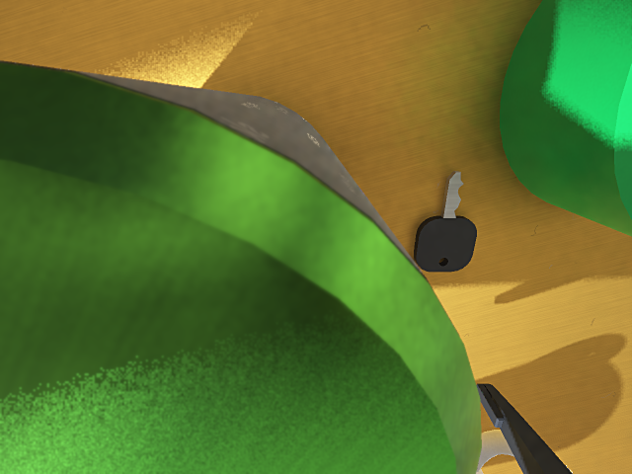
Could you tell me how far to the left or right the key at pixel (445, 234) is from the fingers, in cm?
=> right by 4.3 centimetres
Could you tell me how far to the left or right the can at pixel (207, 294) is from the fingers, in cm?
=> left by 1.7 centimetres
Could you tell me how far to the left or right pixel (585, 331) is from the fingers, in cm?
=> right by 12.5 centimetres
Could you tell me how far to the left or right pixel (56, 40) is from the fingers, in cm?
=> left by 9.4 centimetres
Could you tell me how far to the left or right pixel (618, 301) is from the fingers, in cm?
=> right by 13.6 centimetres
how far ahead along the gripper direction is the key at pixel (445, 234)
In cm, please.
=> 3.3 centimetres
